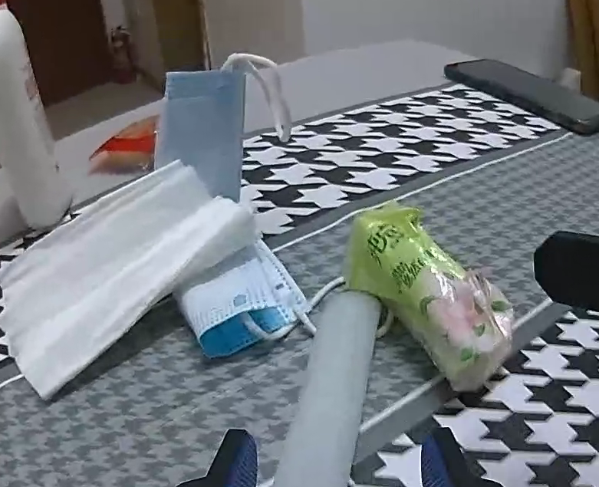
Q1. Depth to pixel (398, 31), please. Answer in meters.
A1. Close to 1.397 m.

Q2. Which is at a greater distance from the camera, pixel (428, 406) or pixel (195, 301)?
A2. My answer is pixel (195, 301).

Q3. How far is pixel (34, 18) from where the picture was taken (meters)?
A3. I'd say 2.800 m.

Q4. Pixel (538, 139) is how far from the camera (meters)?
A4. Pixel (538, 139) sits about 0.319 m away.

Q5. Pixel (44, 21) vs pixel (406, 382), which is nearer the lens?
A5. pixel (406, 382)

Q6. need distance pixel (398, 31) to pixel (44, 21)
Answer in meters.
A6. Around 2.809 m, point to point.

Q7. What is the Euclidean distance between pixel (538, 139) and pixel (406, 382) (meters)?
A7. It comes to 0.248 m.

